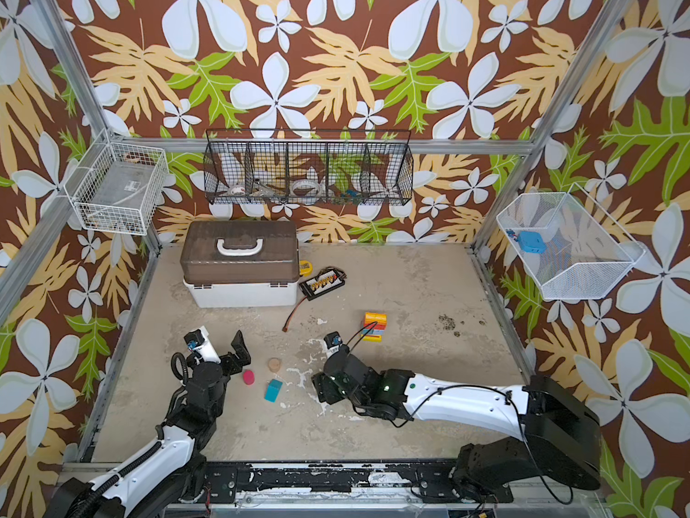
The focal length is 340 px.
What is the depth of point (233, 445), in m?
0.812
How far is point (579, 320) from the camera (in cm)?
80.3
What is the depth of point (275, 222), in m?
1.181
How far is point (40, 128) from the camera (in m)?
0.711
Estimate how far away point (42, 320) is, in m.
0.711
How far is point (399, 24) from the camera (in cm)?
73.9
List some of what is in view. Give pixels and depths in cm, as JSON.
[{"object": "black base rail", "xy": [388, 482], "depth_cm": 76.5}, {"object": "brown lid white toolbox", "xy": [243, 264], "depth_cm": 89.1}, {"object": "black charging board", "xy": [329, 278], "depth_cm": 111.0}, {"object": "white wire basket", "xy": [117, 189], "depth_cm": 86.9}, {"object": "white mesh basket", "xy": [569, 250], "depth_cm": 83.5}, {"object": "red black cable", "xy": [286, 328], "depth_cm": 101.2}]
